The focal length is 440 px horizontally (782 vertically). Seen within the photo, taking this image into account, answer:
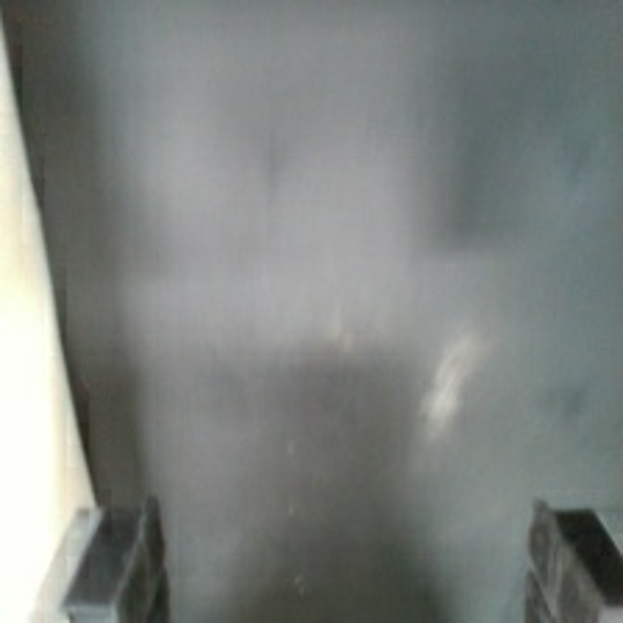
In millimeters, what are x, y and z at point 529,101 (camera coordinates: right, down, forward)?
(44, -24, 92)

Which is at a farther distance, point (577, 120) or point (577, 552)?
point (577, 120)

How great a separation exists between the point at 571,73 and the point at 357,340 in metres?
0.055

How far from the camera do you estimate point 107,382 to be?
106 millimetres

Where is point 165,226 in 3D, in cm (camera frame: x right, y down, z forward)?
(-3.3, -1.0, 9.5)

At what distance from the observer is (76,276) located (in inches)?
3.85

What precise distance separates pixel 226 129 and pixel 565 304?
0.271ft

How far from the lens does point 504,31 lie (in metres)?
0.087

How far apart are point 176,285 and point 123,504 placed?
0.136 feet

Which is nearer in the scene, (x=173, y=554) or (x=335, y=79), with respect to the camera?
(x=335, y=79)

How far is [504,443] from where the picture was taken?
11.8cm

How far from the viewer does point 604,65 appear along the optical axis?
90 mm

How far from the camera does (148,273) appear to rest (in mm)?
98

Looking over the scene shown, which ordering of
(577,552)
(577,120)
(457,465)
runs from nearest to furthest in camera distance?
(577,552), (577,120), (457,465)

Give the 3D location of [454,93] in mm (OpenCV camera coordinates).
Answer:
(28, -25, 90)

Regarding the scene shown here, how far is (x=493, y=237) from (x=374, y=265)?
0.027 metres

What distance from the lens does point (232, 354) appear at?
0.106 m

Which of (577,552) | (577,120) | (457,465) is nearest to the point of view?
(577,552)

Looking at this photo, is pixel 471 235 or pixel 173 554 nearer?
pixel 471 235

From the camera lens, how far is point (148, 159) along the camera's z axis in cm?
9.1

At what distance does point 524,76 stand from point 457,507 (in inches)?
2.65

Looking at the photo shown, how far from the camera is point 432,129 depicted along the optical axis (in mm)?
92

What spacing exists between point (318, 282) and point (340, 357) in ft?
0.043
